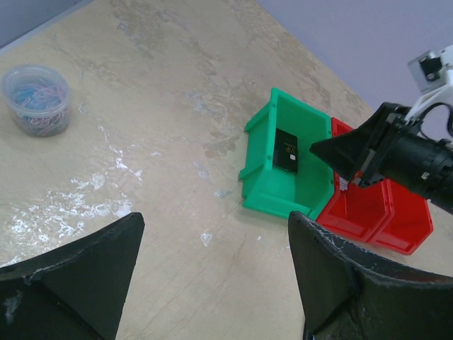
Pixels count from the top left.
**what sideways move puts the gripper in line with the red bin at pixel (368, 213)?**
The lateral shift required before the jaws line up with the red bin at pixel (368, 213) is 24.4 centimetres right.

**Going 30 centimetres along the direction the fingers point: short of the red bin at pixel (368, 213) still? Write 1 for yes and 0 for no.**
0

